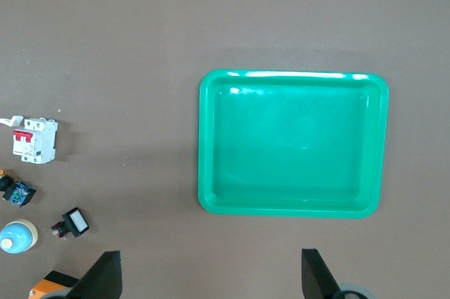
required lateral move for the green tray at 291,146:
Right
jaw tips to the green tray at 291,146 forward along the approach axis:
41.5cm
